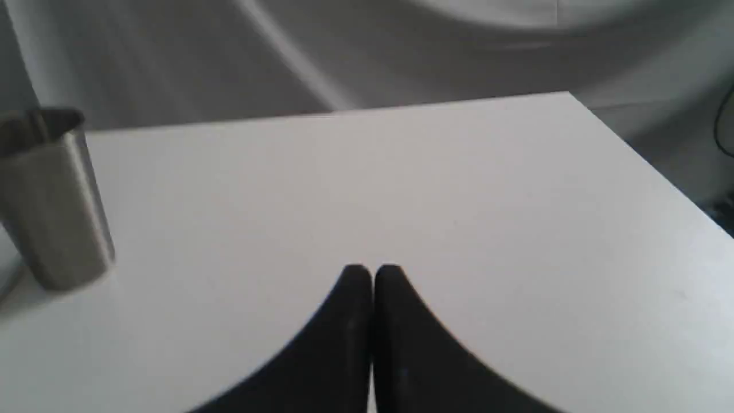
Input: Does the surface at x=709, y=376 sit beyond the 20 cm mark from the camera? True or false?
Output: true
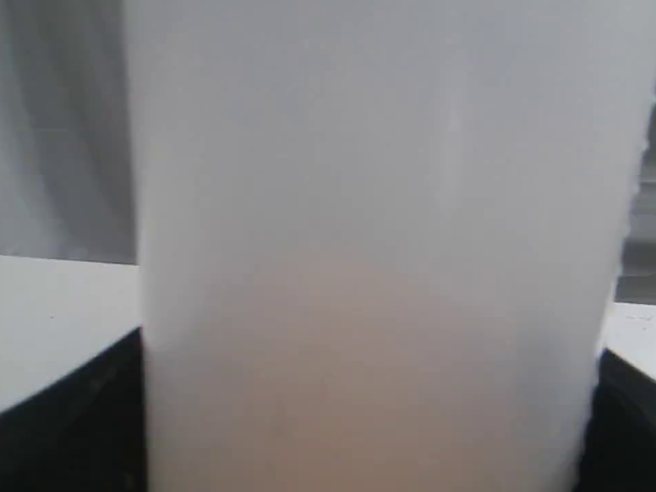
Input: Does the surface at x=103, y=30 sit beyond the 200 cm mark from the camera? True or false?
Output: false
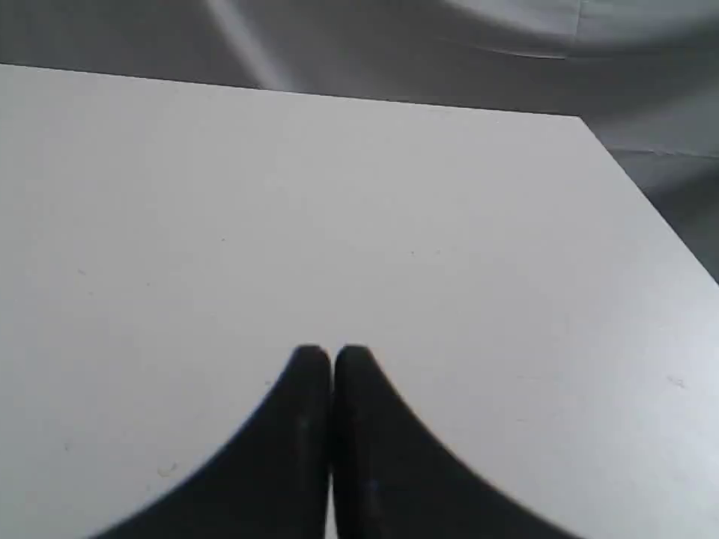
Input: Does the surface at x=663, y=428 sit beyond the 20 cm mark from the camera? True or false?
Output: true
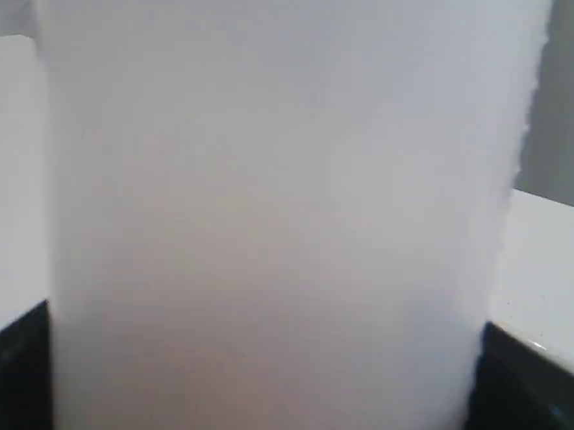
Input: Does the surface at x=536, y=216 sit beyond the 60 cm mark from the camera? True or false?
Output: false
